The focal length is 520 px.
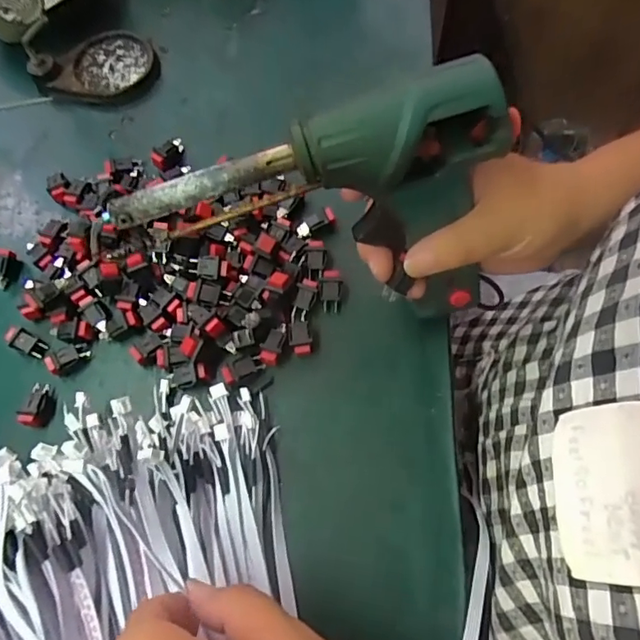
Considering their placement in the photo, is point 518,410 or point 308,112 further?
point 308,112

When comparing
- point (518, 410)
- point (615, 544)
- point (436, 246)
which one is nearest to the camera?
point (615, 544)

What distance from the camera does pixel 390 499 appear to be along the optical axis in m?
0.289

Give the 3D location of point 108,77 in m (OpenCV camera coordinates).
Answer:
(-0.162, -0.186, 0.396)

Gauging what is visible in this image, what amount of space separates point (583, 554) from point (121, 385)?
0.257 meters

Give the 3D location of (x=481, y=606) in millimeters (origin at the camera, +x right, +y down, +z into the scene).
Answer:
(86, 153, 275)

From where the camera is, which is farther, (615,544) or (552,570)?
(552,570)

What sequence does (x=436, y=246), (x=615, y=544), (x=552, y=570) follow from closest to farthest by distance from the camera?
(x=615, y=544)
(x=552, y=570)
(x=436, y=246)

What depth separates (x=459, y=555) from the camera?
273 mm

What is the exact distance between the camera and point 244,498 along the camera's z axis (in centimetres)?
27.4

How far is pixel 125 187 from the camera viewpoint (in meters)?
0.348

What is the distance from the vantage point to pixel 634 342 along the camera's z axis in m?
0.185

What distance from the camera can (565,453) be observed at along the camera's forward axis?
0.189 meters

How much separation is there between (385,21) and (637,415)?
35.7cm

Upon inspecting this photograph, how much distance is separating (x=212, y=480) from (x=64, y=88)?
31.3 cm

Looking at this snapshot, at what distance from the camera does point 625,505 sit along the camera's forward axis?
0.167 metres

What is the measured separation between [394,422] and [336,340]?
0.197 feet

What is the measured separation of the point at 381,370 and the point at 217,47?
11.20 inches

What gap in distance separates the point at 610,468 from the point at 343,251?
20.9 centimetres

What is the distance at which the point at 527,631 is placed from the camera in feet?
0.773

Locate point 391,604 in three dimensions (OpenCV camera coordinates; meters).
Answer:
(0.037, 0.147, 0.266)

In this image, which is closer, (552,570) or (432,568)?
(552,570)

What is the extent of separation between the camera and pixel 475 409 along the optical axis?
1.156ft
